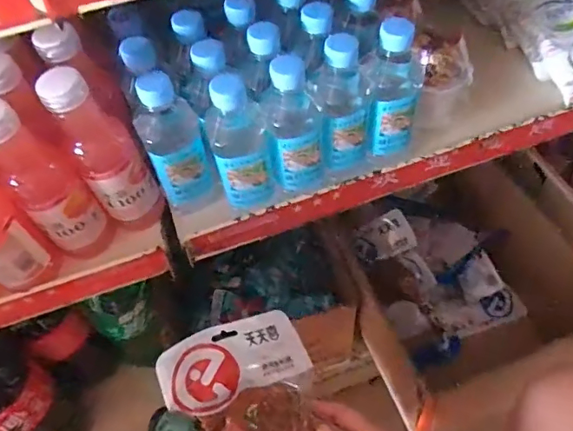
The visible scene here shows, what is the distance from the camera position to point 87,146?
48.3 centimetres

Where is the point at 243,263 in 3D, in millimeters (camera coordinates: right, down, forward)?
(-71, 80, 826)

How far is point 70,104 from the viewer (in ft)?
1.439

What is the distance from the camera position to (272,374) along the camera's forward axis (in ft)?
1.459

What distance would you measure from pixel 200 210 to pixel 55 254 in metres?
0.162

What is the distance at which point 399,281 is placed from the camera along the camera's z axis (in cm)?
77.8

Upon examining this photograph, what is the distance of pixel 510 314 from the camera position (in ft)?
2.695

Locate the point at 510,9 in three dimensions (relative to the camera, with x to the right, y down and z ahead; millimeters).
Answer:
(303, -278, 676)

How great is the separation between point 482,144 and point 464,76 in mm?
86

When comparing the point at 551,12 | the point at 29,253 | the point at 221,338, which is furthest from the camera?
the point at 551,12

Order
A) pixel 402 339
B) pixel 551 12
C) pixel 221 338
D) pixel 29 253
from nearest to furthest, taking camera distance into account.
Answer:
pixel 221 338 → pixel 29 253 → pixel 551 12 → pixel 402 339

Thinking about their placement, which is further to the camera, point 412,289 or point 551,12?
point 412,289

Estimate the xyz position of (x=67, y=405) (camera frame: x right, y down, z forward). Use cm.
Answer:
(-33.2, 28.7, 75.8)

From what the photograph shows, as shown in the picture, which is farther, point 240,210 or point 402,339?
point 402,339

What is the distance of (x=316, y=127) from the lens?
1.658ft

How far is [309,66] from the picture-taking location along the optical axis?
533 mm

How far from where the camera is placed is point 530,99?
25.94 inches

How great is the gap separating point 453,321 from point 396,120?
16.21 inches

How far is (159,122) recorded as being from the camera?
48.9cm

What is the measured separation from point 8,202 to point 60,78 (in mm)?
131

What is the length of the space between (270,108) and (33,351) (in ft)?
1.644

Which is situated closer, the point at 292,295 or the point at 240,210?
the point at 240,210

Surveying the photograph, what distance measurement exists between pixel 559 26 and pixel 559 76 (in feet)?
0.227
